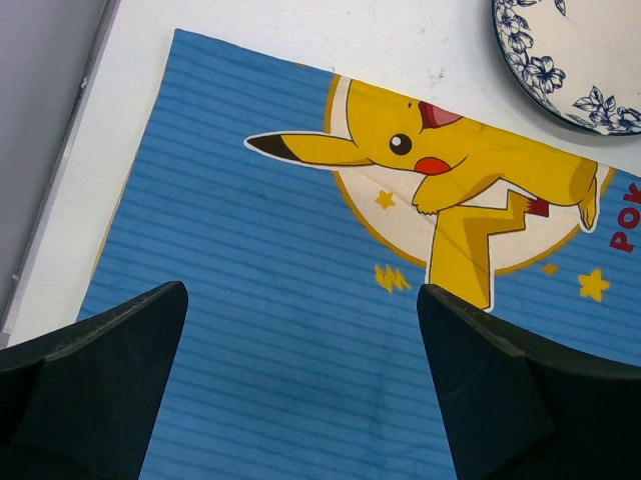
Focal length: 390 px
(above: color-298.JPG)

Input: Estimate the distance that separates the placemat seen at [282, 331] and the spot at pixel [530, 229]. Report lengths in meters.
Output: 0.227m
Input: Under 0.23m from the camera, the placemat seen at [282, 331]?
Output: nope
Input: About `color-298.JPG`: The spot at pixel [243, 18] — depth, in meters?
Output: 0.337m
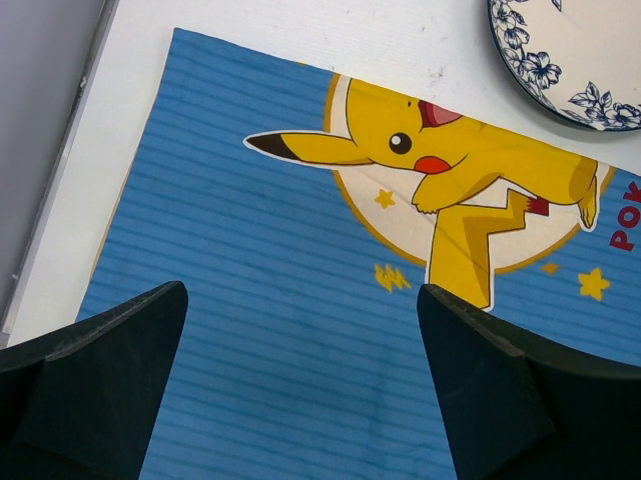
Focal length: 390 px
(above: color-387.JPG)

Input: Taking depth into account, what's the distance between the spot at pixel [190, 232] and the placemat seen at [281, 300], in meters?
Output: 0.092m
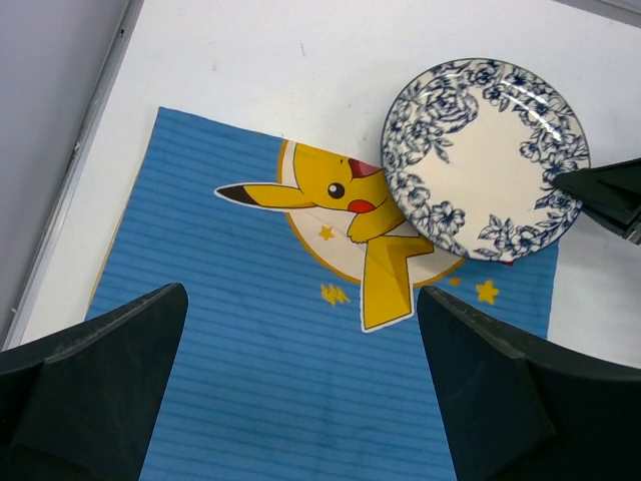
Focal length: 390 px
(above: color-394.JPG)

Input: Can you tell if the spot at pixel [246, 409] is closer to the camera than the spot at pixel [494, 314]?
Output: yep
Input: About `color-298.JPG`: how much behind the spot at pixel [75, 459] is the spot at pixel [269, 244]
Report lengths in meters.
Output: 0.238m
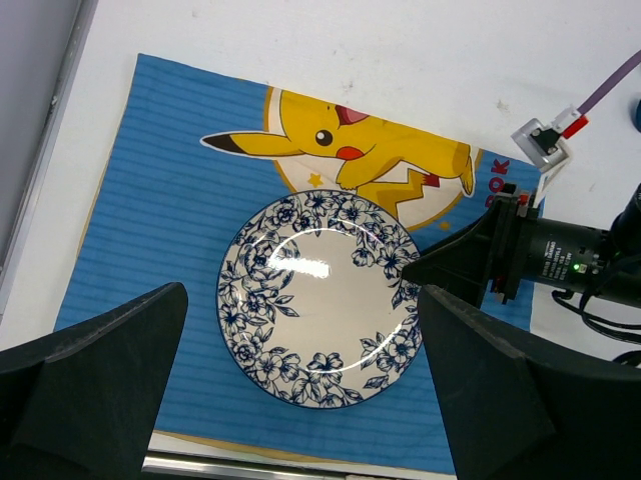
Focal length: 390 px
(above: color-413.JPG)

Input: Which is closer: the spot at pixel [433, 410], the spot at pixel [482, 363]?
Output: the spot at pixel [482, 363]
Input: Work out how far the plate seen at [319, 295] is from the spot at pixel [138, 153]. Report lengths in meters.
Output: 0.231m
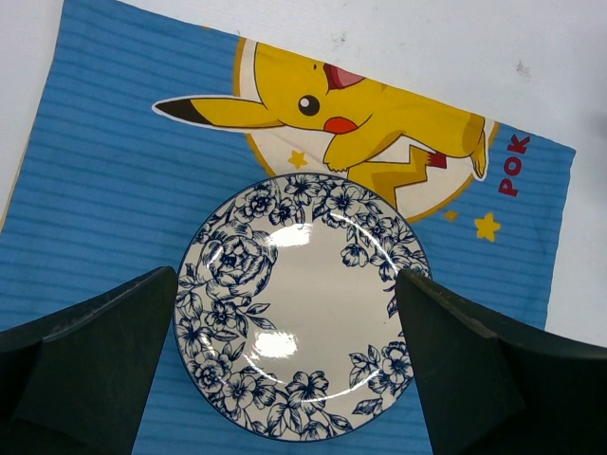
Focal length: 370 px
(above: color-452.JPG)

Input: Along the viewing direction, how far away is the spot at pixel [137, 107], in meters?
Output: 0.299m
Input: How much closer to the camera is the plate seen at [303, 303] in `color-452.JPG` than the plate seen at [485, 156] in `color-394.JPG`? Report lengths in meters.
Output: 0.086m
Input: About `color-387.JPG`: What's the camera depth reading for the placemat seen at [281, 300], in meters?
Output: 0.316m
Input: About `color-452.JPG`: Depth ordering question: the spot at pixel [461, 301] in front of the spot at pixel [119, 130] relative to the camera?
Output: yep
